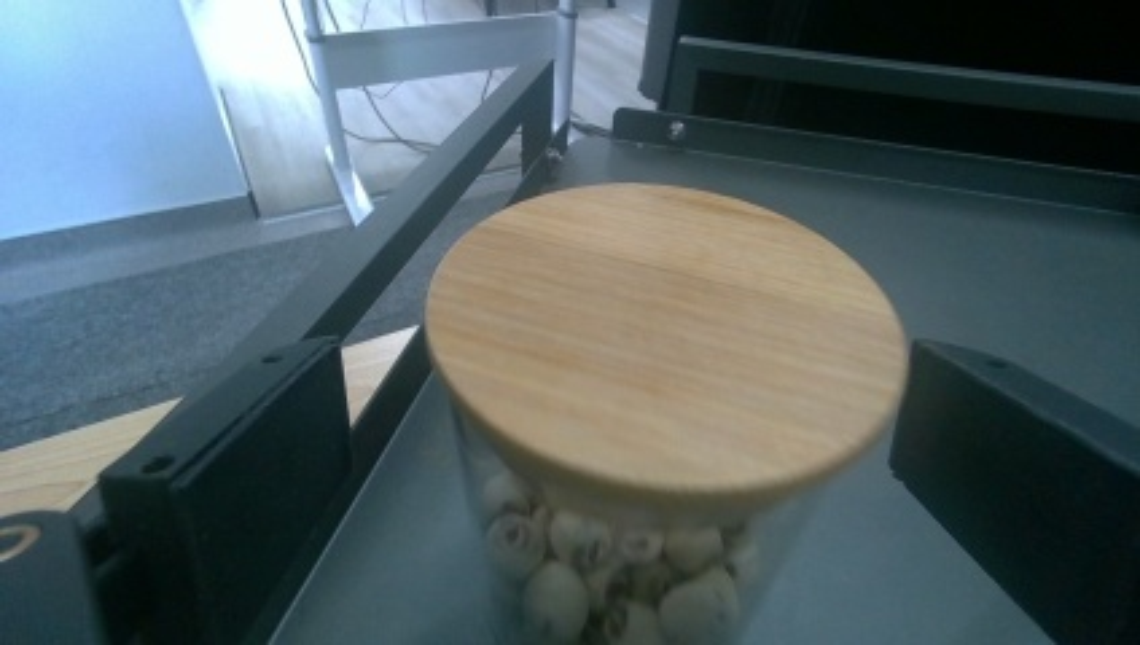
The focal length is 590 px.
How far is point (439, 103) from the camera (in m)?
2.139
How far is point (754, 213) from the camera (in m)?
0.103
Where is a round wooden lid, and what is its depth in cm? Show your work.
Position in the image: (668, 342)
Edges: (429, 337), (904, 362)
Span in pixels = √((904 - 429)² + (362 - 337)²) = 476 px
Real span ≈ 6.2 cm
Distance from the camera = focal length × real span / span in pixels = 590 × 6.2 / 476 = 7.7 cm
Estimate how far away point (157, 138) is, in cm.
133.4
